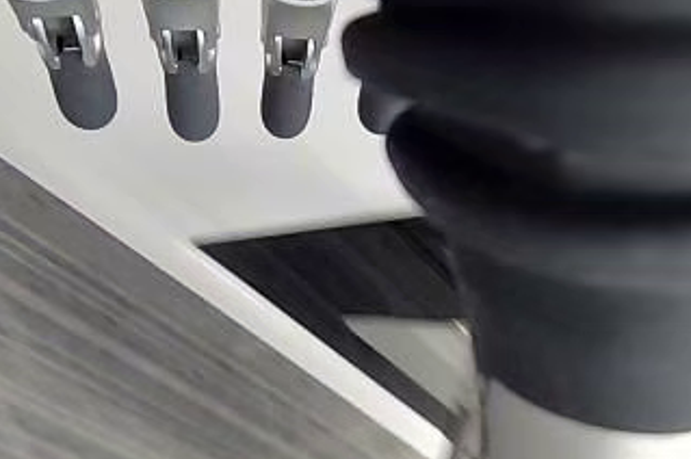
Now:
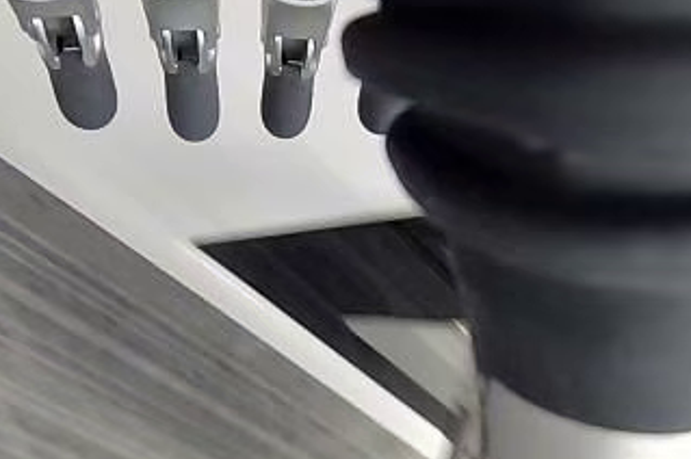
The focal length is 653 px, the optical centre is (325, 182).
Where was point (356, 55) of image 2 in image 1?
on the gripper
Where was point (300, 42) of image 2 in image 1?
on the gripper
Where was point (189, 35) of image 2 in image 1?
on the gripper
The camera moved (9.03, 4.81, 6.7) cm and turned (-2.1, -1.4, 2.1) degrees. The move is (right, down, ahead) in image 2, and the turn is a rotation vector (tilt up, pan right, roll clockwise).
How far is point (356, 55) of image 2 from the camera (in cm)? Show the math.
Same point in image 1: it moves with the camera, so can't triangulate
Depth ≈ 7.1 cm
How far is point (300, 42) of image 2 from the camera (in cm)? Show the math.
Same point in image 1: it moves with the camera, so can't triangulate
Depth ≈ 16.6 cm
